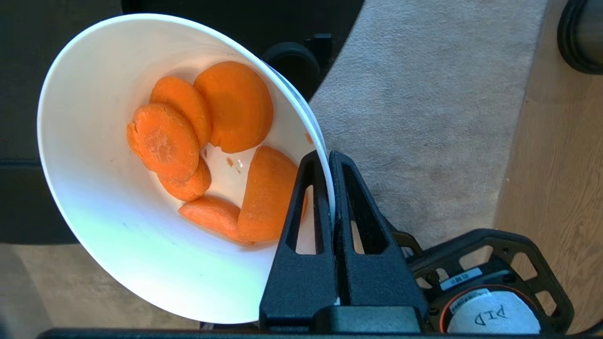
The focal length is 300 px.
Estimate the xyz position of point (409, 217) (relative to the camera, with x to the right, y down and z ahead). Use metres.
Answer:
(0.311, 0.137, 0.880)

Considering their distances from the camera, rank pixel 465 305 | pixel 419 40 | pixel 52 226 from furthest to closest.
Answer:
pixel 419 40 → pixel 52 226 → pixel 465 305

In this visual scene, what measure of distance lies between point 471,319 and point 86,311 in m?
1.295

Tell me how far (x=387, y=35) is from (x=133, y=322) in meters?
1.251

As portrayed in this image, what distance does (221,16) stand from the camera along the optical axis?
302mm

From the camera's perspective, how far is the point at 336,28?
30.4 centimetres

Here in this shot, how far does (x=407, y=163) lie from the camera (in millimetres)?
815

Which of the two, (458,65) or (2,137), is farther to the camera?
(458,65)

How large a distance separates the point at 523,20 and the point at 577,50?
0.488ft

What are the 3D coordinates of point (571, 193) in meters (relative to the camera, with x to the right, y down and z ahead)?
(0.759, 0.064, 0.841)

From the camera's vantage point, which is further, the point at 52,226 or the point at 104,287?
the point at 104,287

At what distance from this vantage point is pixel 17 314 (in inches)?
43.22

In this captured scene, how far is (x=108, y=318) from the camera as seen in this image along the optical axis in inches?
42.78

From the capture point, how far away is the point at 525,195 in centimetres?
84.6

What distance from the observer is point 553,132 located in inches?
30.48

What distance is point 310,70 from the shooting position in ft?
1.042

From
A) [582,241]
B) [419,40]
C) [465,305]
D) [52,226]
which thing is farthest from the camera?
[582,241]

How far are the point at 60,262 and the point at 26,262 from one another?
0.120 m

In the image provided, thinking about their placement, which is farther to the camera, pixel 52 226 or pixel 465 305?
pixel 52 226

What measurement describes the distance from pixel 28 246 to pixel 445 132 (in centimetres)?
132.0

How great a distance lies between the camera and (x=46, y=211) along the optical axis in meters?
0.399

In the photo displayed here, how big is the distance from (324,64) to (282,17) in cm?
6.2

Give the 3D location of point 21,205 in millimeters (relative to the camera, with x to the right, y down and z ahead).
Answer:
(-375, 46, 398)
